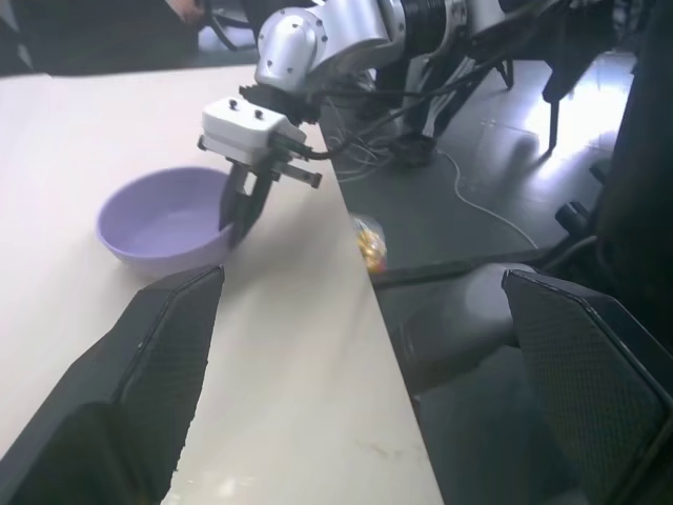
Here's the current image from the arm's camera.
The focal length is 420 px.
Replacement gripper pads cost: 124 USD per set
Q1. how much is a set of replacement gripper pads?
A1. A set of replacement gripper pads costs 124 USD.

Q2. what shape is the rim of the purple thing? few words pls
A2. Round, slightly oval from this angle

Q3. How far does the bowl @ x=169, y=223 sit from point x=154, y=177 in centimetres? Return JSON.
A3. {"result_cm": 4.8}

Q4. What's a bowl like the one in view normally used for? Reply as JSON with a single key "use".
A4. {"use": "holding food or small items"}

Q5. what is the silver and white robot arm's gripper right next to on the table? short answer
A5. The purple bowl

